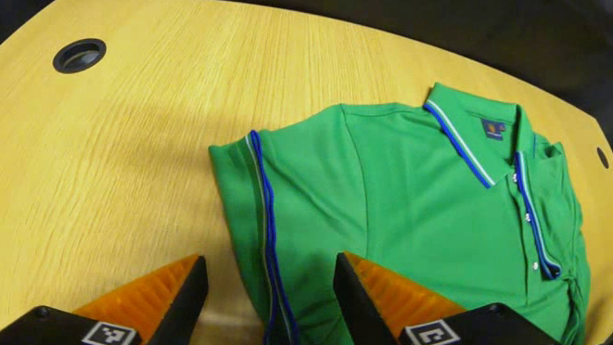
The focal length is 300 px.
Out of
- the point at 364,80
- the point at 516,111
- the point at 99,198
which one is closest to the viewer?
the point at 99,198

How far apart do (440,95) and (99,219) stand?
0.30 m

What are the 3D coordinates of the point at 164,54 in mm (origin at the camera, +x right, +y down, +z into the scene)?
(-121, -113, 214)

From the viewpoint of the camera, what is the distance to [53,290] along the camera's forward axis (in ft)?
0.34

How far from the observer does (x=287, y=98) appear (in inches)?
8.59

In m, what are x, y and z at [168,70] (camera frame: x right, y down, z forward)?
(-0.110, -0.092, 0.205)

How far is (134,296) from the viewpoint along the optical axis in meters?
0.10

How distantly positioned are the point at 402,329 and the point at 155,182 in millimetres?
151

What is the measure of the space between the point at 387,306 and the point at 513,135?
283mm

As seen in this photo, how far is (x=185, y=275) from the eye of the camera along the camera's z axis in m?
0.12

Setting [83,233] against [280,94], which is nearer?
[83,233]

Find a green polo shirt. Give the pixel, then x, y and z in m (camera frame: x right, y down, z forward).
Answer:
(427,201), at (0.086, 0.025, 0.198)

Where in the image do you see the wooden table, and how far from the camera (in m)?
[57,173], 0.138 m

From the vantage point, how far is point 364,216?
0.18 metres

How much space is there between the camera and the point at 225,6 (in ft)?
0.91

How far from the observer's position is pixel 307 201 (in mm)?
177

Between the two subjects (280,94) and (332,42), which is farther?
(332,42)

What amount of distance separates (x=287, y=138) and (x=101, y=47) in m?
0.20

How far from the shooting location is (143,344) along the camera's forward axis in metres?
0.07
